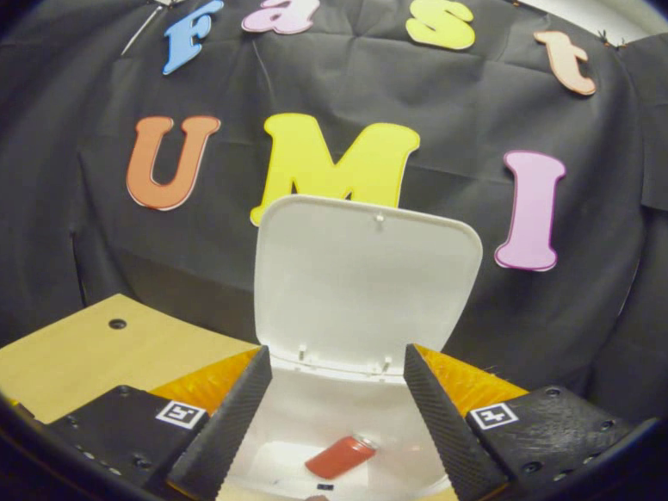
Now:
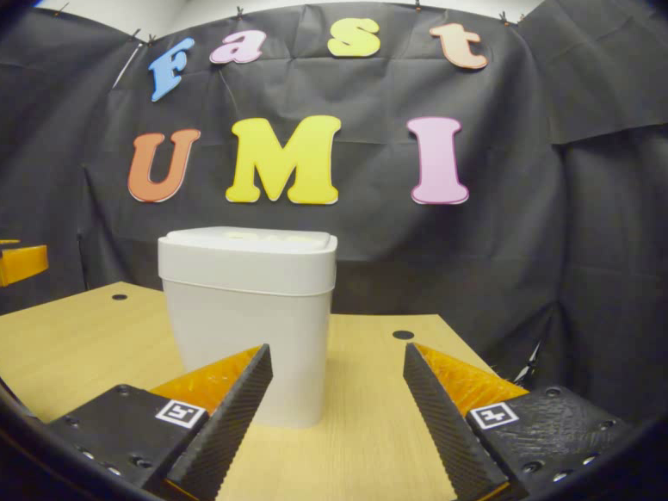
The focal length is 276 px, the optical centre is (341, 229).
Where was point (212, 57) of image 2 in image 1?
[244, 23]
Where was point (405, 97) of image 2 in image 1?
[503, 115]
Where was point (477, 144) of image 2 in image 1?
[576, 197]
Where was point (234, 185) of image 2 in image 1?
[263, 205]
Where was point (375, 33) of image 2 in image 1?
[468, 22]
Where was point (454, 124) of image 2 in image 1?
[559, 167]
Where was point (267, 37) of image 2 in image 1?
[321, 5]
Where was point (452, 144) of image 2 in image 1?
[553, 194]
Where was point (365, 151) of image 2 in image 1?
[446, 184]
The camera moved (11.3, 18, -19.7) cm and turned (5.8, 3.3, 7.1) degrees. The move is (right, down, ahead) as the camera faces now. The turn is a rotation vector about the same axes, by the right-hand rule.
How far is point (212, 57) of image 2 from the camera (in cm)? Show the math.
Match in image 1: (244, 23)
Lens distortion: too large to triangulate
Depth ≈ 81.0 cm
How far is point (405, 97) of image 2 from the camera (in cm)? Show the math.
Match in image 1: (503, 115)
Lens distortion: too large to triangulate
Depth ≈ 76.1 cm
